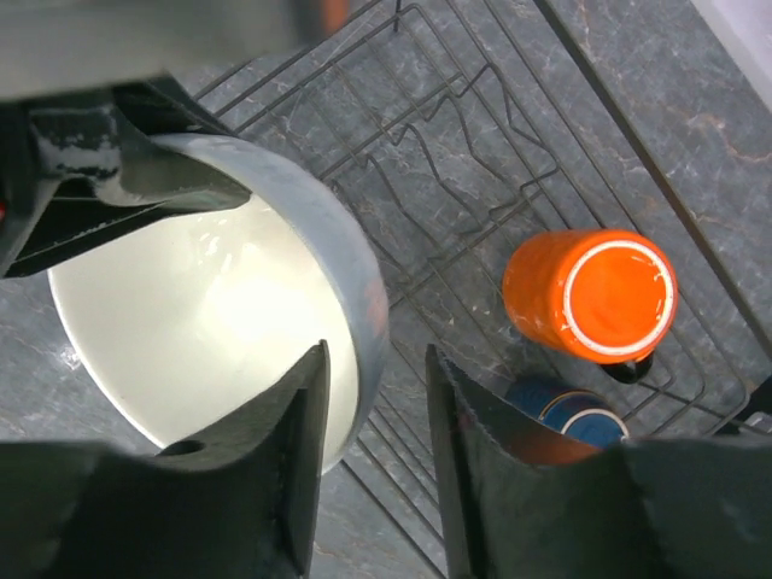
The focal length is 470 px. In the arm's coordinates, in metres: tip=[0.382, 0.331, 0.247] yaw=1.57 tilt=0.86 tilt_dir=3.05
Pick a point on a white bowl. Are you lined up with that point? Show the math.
White bowl: pixel (186, 314)
Where the gripper would land, going straight down: (377, 356)
Gap right in the picture ≈ -0.074 m
Gap up in the picture ≈ 0.011 m
Picture right, in the arm's axes = (cos(yaw), sin(yaw)) = (cos(1.57), sin(1.57)) = (0.001, 1.000)
Picture up, in the arm's axes = (-sin(yaw), cos(yaw)) = (-1.000, 0.001)
Move = gap right × picture right + gap up × picture up = -0.074 × (0.001, 1.000) + 0.011 × (-1.000, 0.001) = (-0.011, -0.074) m
Target = tip + move = (0.382, 0.331) + (-0.011, -0.074) = (0.371, 0.257) m
Length of the move = √((-0.011)² + (-0.074)²) = 0.075 m
Lined up (within 0.02 m)? 0.075 ≥ 0.02, so no
